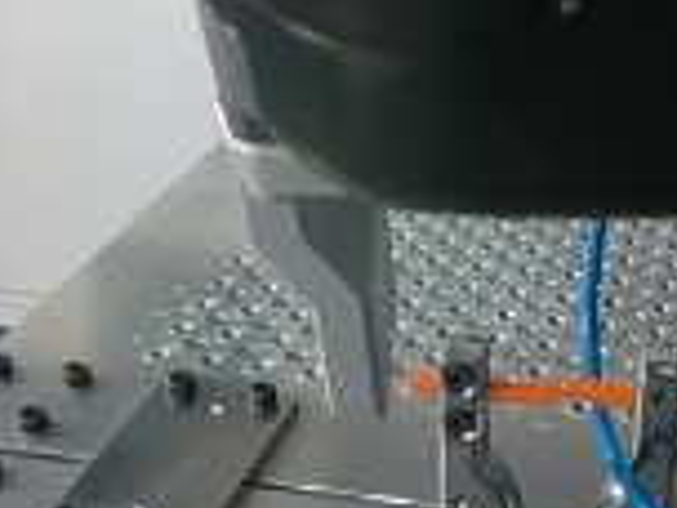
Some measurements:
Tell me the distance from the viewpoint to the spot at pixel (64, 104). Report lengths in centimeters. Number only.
184.3
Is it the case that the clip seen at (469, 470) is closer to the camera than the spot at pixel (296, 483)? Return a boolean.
True
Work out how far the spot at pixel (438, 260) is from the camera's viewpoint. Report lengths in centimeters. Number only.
58.0
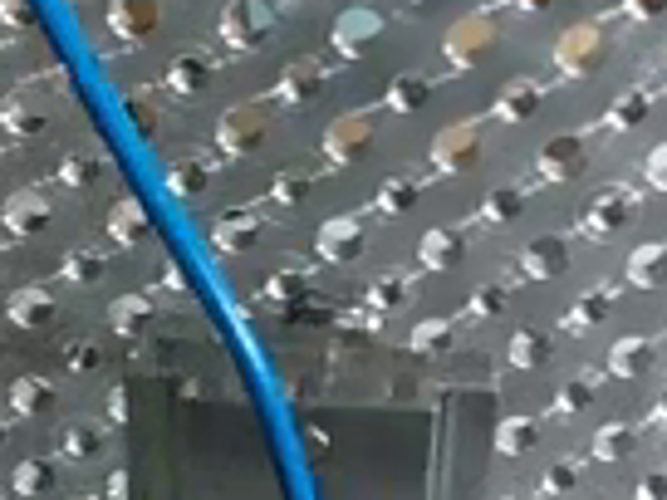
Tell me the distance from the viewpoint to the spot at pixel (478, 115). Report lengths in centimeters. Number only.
27.8
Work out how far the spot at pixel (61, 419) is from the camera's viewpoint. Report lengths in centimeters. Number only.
30.7
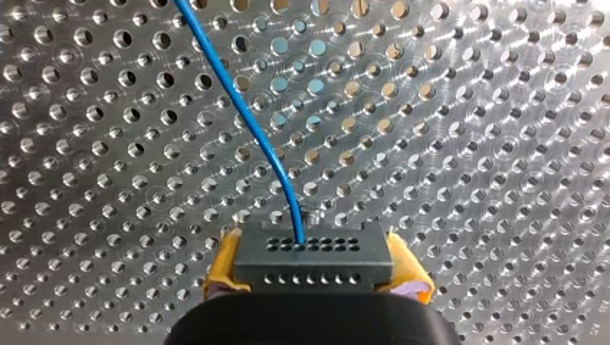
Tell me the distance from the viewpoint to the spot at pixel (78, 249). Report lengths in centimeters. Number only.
27.6
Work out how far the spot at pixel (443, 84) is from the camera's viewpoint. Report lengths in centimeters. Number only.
23.7
